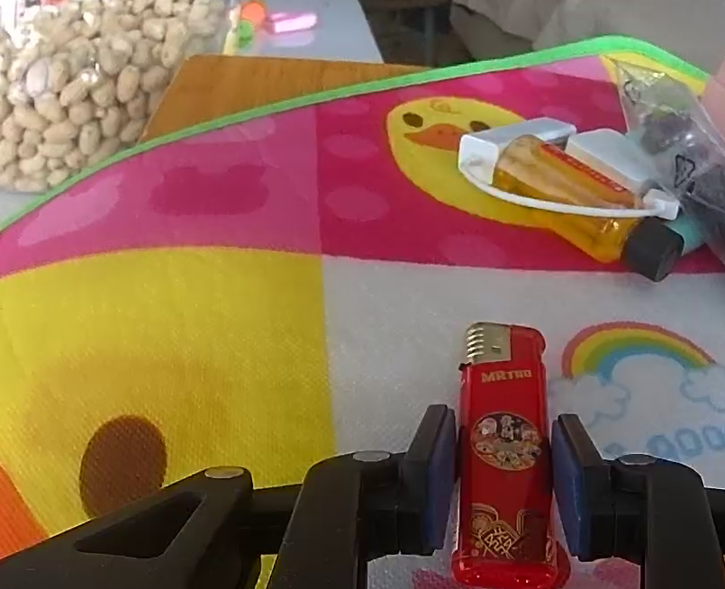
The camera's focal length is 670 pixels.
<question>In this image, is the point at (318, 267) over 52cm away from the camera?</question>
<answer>No</answer>
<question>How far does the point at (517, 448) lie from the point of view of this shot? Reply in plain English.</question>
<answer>The distance from the camera to the point at (517, 448) is 14.5cm.</answer>
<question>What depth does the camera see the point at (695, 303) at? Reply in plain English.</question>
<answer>The z-distance from the camera to the point at (695, 303) is 22.6cm.</answer>
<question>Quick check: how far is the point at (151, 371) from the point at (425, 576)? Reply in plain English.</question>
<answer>The vector from the point at (151, 371) to the point at (425, 576) has a length of 9.0cm.</answer>
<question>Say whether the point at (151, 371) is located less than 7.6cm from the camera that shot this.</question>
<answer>No</answer>
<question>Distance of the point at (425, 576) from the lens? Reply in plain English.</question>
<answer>From the lens, the point at (425, 576) is about 13.7cm away.</answer>
